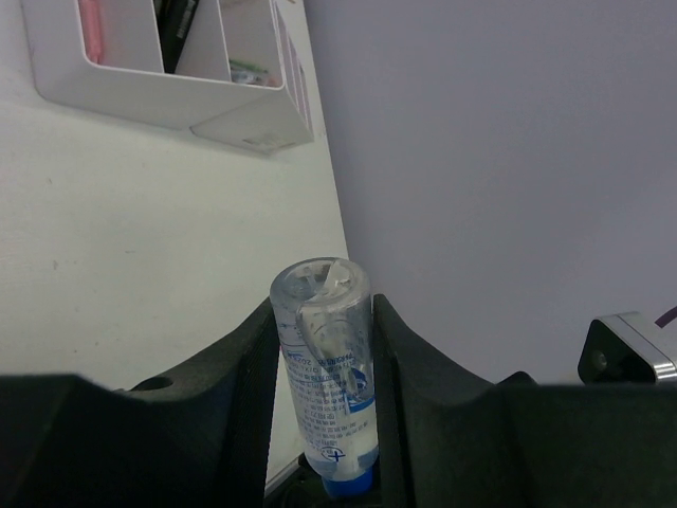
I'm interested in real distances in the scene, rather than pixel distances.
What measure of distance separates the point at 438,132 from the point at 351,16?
0.273m

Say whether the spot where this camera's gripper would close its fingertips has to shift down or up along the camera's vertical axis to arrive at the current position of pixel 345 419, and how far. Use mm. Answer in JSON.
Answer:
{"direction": "down", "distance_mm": 33}

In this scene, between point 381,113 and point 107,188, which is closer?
point 107,188

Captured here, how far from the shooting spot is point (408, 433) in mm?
69

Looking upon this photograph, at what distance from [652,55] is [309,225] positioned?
1.696 ft

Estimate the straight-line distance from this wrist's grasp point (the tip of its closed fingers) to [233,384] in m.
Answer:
0.071

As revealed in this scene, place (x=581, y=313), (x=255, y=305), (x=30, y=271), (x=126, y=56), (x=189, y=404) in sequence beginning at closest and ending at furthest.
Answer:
(x=189, y=404) → (x=30, y=271) → (x=126, y=56) → (x=255, y=305) → (x=581, y=313)

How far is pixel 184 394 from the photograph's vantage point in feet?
0.223

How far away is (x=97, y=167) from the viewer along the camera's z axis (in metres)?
0.351

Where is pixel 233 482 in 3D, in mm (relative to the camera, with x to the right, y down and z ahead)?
(-22, 43, 79)

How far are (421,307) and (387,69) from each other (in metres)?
0.414

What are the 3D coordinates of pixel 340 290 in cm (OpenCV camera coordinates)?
(-0.2, 1.0, 13.0)

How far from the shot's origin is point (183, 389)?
0.233ft

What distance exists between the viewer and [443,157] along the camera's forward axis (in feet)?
2.210

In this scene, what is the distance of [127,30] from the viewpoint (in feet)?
1.054

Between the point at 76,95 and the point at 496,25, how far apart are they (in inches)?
22.96

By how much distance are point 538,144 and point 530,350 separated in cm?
31.3

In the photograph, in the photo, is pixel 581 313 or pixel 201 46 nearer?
pixel 201 46

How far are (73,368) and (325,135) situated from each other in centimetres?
52.8

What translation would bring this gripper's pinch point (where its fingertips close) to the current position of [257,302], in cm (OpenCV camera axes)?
(-9.7, 3.0, 34.9)

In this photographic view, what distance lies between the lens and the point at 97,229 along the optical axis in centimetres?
34.3

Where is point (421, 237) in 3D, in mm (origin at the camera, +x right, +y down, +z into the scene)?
(129, -33, 700)

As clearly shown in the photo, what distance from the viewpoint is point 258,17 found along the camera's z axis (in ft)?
1.248

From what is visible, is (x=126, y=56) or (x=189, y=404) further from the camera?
(x=126, y=56)

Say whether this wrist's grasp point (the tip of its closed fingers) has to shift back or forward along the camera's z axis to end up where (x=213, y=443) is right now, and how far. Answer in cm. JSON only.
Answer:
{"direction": "back", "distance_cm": 8.2}

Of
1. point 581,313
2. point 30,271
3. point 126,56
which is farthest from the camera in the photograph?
point 581,313

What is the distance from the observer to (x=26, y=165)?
0.998ft
